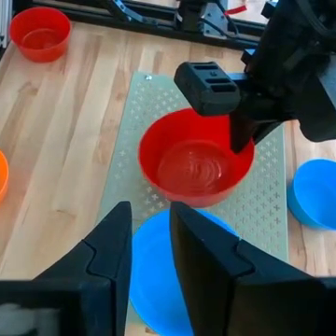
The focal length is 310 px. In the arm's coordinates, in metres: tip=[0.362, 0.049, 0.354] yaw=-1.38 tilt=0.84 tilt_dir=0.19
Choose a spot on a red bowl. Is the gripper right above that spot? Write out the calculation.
Red bowl: pixel (194, 168)
Going straight down, the gripper lands at: (138, 283)
Error right in the picture ≈ 0.067 m
Error up in the picture ≈ 0.130 m
Picture right, in the arm's axes = (cos(yaw), sin(yaw)) = (cos(-1.38), sin(-1.38)) = (0.190, -0.982)
Picture up, in the arm's axes = (-sin(yaw), cos(yaw)) = (0.982, 0.190)
Move = error right × picture right + error up × picture up = 0.067 × (0.190, -0.982) + 0.130 × (0.982, 0.190) = (0.140, -0.041) m
New position = tip + move = (0.362, 0.049) + (0.140, -0.041) = (0.502, 0.008) m
Distance to move = √(0.140² + (-0.041)²) = 0.146 m
Lined up (within 0.02 m)? 0.146 ≥ 0.02, so no
